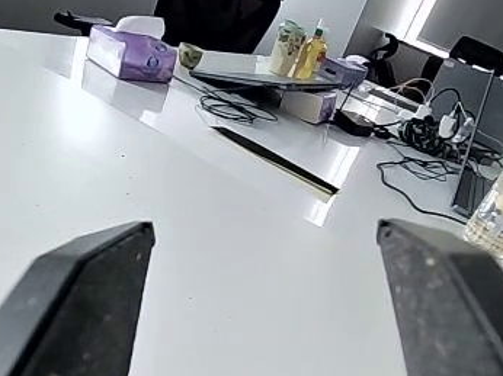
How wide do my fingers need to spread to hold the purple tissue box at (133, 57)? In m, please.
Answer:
around 0.076 meters
